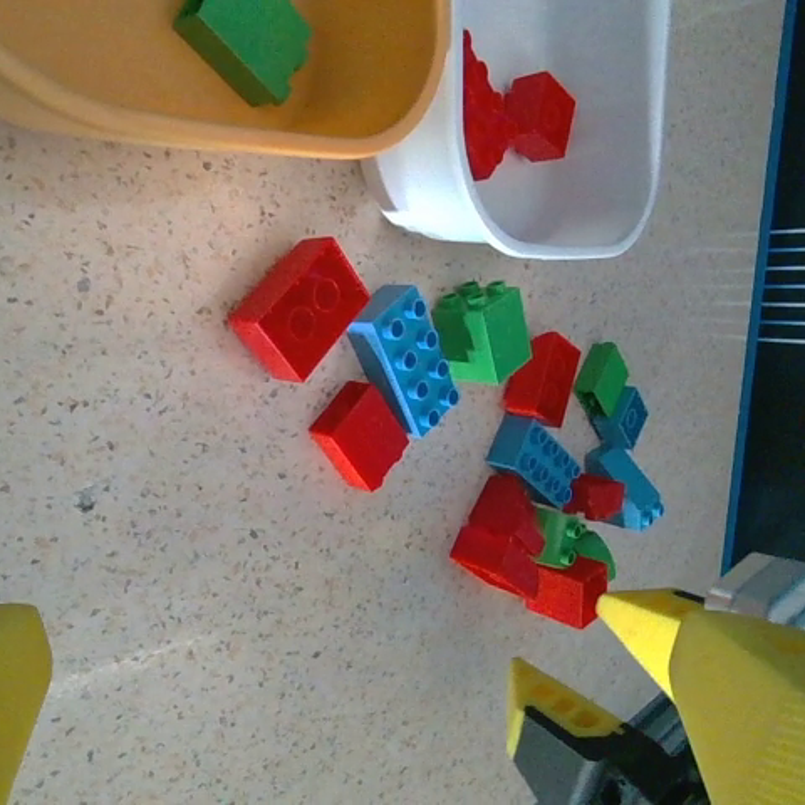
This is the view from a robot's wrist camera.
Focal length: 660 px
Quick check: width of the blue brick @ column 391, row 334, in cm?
3.4 cm
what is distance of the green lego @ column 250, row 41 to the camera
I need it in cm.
21.7 cm
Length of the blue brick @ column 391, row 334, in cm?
6.5 cm
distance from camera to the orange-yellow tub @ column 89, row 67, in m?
0.196 m
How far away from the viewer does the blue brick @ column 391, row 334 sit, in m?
0.273 m
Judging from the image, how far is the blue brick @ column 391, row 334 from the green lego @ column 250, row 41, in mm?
119 mm
